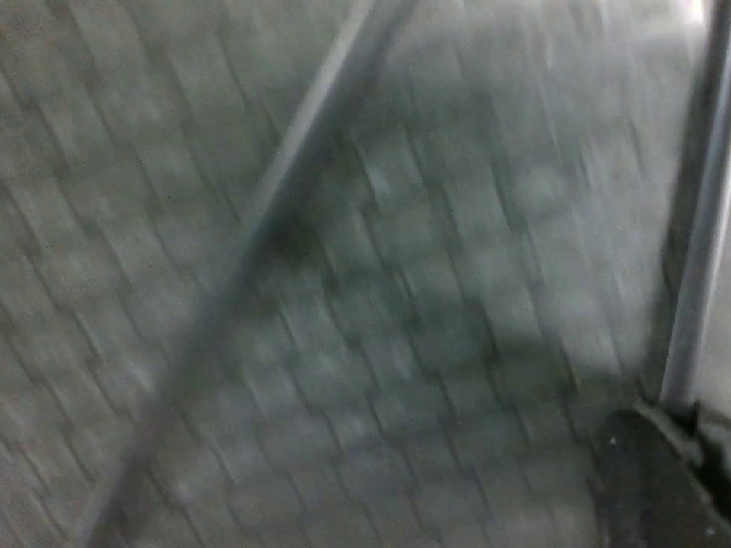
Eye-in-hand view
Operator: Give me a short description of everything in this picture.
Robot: A blurry, dim close-up shows a greyish surface with a repeating pattern. A long thin rod runs diagonally across the left and middle, and another rod stands near the right edge. A dark part sits in the lower right corner, and soft shadows fall across the surface.
Operator: How far is the point at (275,189) from me, looking through this camera? (Unit: cm) Digits only.
Robot: 11.0
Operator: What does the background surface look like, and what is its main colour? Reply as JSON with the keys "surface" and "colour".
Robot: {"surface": "woven-looking", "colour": "grey"}
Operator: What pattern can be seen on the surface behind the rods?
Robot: It has a repeating pattern of small, staggered blocks, like a basket weave.
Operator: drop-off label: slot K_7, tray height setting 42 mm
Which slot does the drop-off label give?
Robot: Slot K_7
